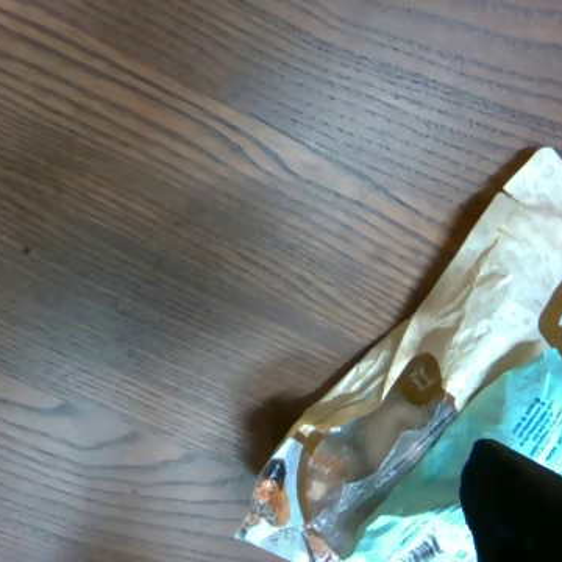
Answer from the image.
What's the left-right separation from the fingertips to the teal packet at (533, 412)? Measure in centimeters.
right 12.6

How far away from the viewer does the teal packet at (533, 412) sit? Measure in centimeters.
19.9

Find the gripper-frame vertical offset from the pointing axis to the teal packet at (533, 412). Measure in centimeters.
down 6.2

